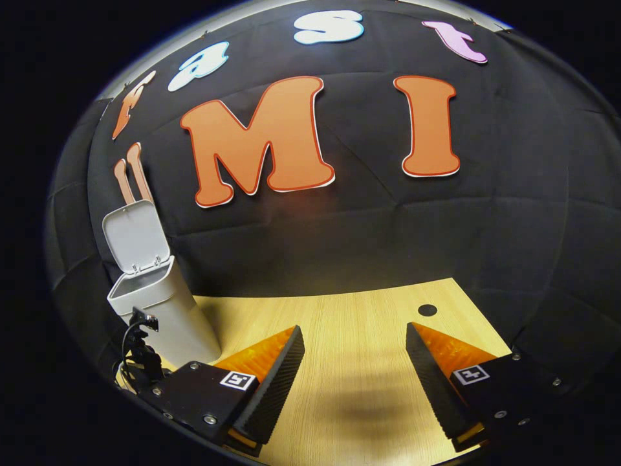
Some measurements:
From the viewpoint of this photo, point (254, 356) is 3.9 in away.
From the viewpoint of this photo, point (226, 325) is 24.0 in away.
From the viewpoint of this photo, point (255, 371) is 3.3 in away.
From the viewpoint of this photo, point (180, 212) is 21.7 in away.
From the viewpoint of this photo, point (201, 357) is 16.6 in away.
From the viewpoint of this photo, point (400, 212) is 19.2 in away.
